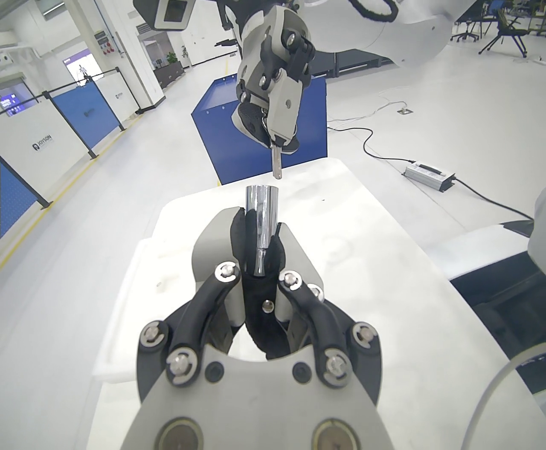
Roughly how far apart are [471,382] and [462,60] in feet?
16.176

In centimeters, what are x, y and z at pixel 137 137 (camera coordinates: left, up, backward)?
(235.6, 172.8, -378.1)

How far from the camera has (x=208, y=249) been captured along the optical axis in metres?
0.094

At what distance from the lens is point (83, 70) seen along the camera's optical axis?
4059mm

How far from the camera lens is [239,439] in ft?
0.150

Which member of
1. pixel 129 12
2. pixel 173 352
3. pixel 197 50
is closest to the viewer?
pixel 173 352

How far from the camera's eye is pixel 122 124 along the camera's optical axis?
4643 millimetres

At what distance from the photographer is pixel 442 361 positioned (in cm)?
24.3

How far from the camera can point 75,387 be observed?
890 mm

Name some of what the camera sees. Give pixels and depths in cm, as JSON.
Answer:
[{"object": "lock", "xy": [260, 230], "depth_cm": 11.2}]

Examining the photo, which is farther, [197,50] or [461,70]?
[197,50]

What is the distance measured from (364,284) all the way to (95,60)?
650.9 centimetres

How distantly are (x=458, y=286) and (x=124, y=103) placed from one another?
6495 millimetres

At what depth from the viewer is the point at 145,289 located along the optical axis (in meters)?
0.403

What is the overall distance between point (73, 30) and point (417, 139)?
22.352 ft

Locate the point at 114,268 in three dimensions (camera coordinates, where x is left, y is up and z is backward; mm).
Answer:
(1036, -283, -1407)

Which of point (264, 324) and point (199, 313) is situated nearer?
point (199, 313)

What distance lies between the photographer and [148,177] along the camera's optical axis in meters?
2.355
